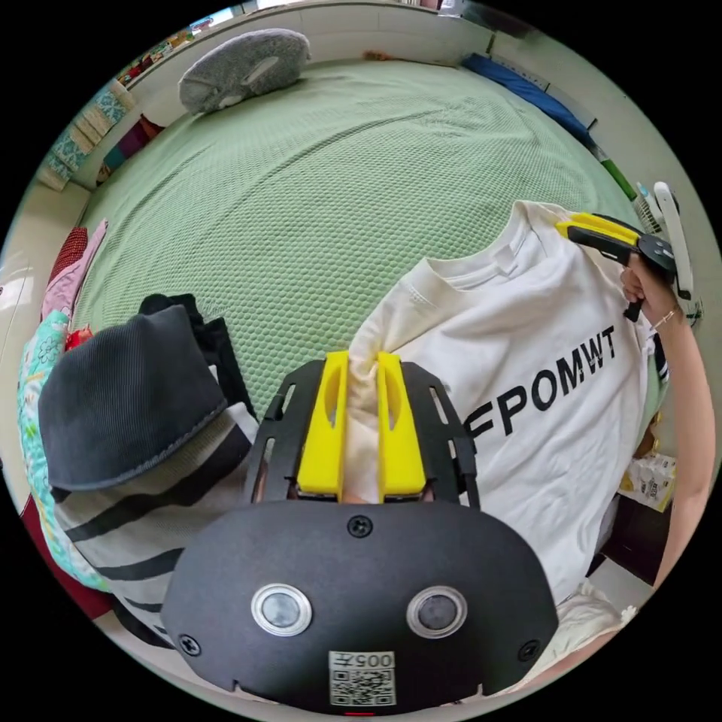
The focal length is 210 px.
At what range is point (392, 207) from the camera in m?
0.183

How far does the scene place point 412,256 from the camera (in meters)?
0.176

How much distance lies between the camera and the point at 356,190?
0.185 metres

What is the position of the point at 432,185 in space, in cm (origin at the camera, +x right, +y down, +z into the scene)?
(8.0, -21.1, 18.7)

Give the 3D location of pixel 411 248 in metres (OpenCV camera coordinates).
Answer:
(0.042, -0.107, 0.175)

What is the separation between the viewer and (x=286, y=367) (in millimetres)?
162

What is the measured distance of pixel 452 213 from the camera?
18.0 cm

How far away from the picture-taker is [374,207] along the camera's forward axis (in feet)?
0.599

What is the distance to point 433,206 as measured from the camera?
182 mm

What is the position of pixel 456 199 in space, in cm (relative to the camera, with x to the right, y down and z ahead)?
(10.4, -18.7, 18.3)

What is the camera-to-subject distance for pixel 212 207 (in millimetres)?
186

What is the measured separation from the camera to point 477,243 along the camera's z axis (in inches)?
7.03
